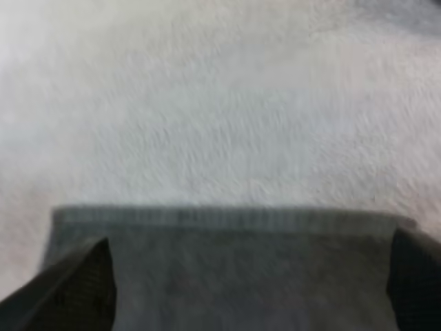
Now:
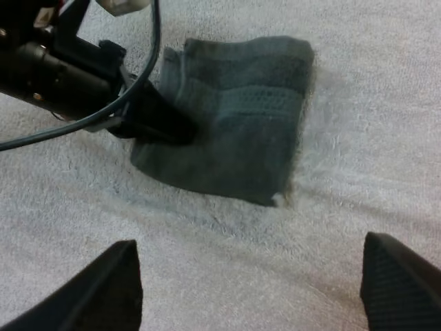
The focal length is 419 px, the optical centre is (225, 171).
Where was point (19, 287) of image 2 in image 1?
out of view
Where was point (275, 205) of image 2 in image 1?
out of view
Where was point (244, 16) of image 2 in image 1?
[232, 158]
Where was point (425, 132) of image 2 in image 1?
out of view
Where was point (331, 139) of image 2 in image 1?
out of view
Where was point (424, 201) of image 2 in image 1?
out of view
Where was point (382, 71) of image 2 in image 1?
out of view
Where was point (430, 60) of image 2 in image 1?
out of view
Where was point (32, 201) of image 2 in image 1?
out of view
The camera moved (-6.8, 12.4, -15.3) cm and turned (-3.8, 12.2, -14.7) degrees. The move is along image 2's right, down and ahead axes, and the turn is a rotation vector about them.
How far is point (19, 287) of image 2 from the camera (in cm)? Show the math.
Same point in image 1: out of view, so can't triangulate
Estimated depth ≈ 40.8 cm
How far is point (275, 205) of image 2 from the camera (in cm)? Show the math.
Same point in image 1: out of view, so can't triangulate
Estimated depth ≈ 36.1 cm
